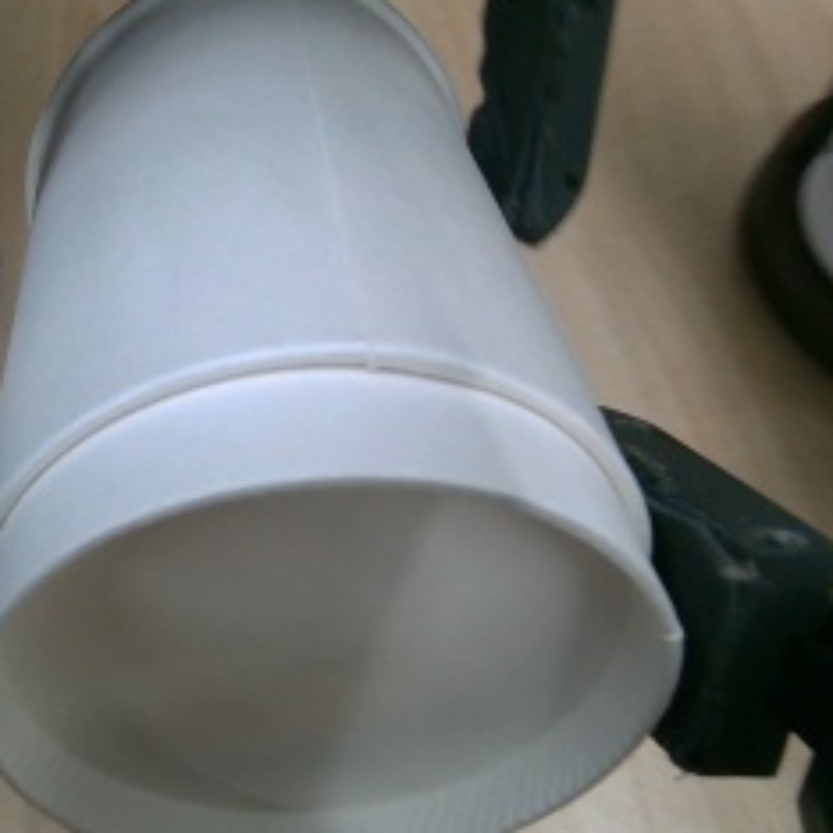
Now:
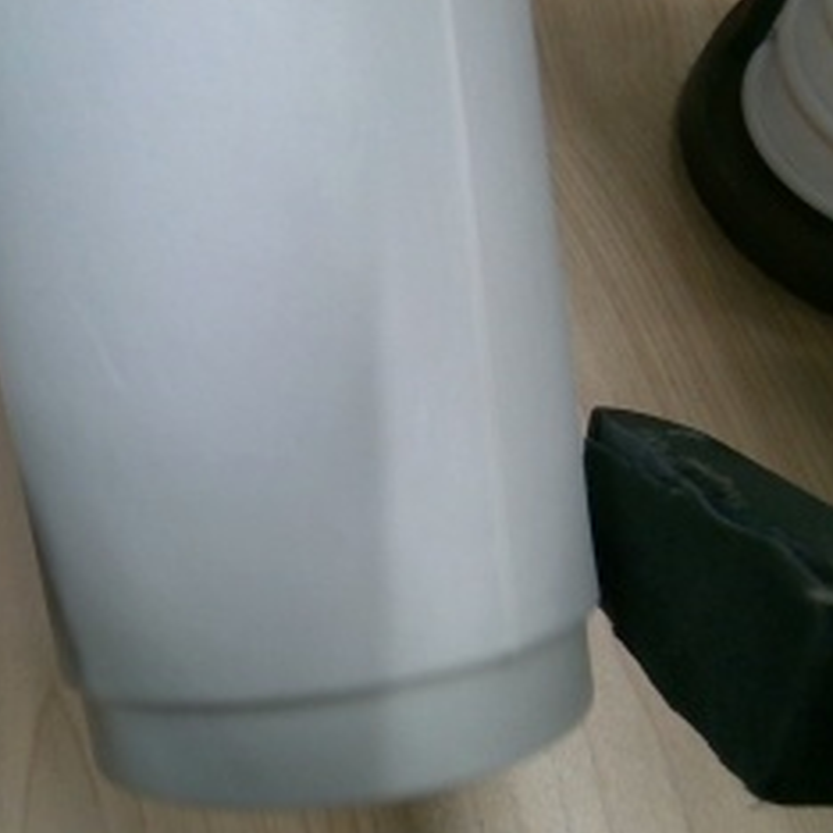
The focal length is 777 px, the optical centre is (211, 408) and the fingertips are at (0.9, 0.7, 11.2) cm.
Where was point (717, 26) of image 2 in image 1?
[778, 134]
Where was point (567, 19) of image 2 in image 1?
[636, 122]
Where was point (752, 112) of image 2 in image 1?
[810, 216]
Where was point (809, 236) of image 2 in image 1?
out of view
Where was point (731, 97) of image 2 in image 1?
[789, 201]
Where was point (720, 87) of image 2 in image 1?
[780, 191]
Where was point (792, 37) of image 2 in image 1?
out of view
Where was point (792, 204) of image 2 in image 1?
out of view
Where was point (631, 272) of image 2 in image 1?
[692, 360]
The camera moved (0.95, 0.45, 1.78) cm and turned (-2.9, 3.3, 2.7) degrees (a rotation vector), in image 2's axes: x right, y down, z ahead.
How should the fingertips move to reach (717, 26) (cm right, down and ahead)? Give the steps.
In image 1: (778, 134)
Lens distortion: small
Corrected for the turn = (778, 134) rotated by (2.9, -3.3, -2.7) degrees = (708, 76)
Parallax in y = 76 - 26 = 50 px
Pixels from centre = 76 - 408 = -332 px
Depth = (focal length · move down - pixels from centre · move ahead) / parallax = (777 · 0.45 - (-332) · 1.78) / 50 = (349.65 - (-590.96)) / 50 = 940.61 / 50 = 18.8 cm
Right of the camera ≈ 12.4 cm
Down from the camera ≈ -9.4 cm
Offset = (right, down, depth) - fingertips = (12.4, -9.4, 18.8) - (0.9, 0.7, 11.2) = (11.5, -10.1, 7.6) cm
Between the fingers? no
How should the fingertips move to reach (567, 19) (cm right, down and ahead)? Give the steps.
In image 1: (636, 122)
Lens distortion: small
Corrected for the turn = (636, 122) rotated by (2.9, -3.3, -2.7) degrees = (573, 67)
Parallax in y = 67 - 19 = 48 px
Pixels from centre = 67 - 408 = -341 px
Depth = (focal length · move down - pixels from centre · move ahead) / parallax = (777 · 0.45 - (-341) · 1.78) / 48 = (349.65 - (-606.98)) / 48 = 956.63 / 48 = 19.9 cm
Right of the camera ≈ 9.2 cm
Down from the camera ≈ -10.1 cm
Offset = (right, down, depth) - fingertips = (9.2, -10.1, 19.9) - (0.9, 0.7, 11.2) = (8.3, -10.8, 8.7) cm
Between the fingers? no
